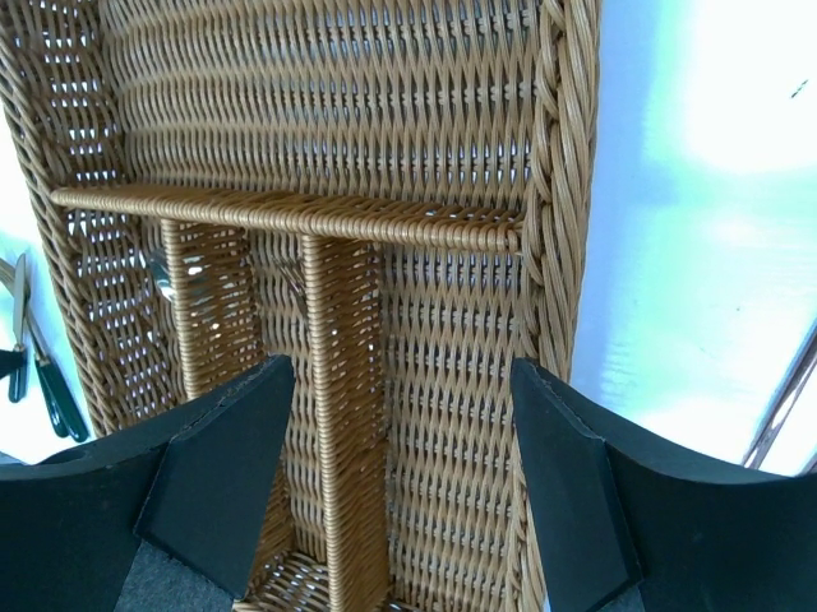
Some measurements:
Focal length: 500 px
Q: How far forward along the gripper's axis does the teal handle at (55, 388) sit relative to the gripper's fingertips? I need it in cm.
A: 14.7 cm
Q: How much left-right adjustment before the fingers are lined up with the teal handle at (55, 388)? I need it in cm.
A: Left 32.7 cm
